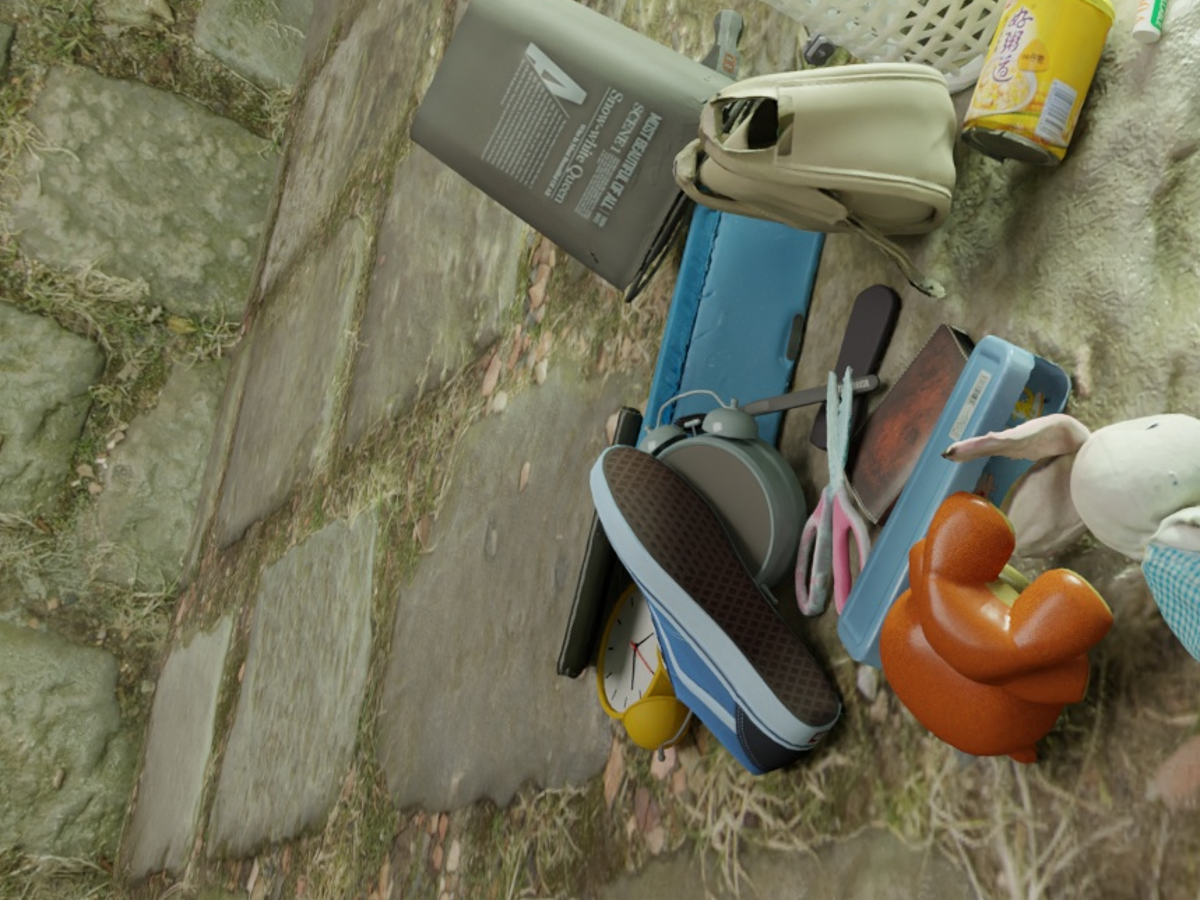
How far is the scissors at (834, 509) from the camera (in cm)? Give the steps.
Opposite edges: (850, 367), (806, 616)
Real size across the view: about 17.1 cm
Size in pixels = sqrt((850 - 806)^2 + (616 - 367)^2) = 253 px
Focal length: about 1280 px
Distance from the camera = focal length * real size / size in pixels = 1280 * 17.1 / 253 = 86.5 cm
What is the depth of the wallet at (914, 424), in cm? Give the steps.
Opposite edges: (951, 326), (862, 507)
Real size across the view: about 13.1 cm
Size in pixels = sqrt((951 - 862)^2 + (507 - 326)^2) = 202 px
Distance from the camera = focal length * real size / size in pixels = 1280 * 13.1 / 202 = 83.0 cm
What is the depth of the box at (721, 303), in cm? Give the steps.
Opposite edges: (699, 207), (650, 425)
Real size across the view: about 17.6 cm
Size in pixels = sqrt((699 - 650)^2 + (425 - 207)^2) = 223 px
Distance from the camera = focal length * real size / size in pixels = 1280 * 17.6 / 223 = 101.0 cm
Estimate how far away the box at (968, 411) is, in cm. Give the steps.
Opposite edges: (1031, 352), (861, 663)
Real size across the view: about 21.1 cm
Size in pixels = sqrt((1031 - 861)^2 + (663 - 352)^2) = 354 px
Distance from the camera = focal length * real size / size in pixels = 1280 * 21.1 / 354 = 76.3 cm
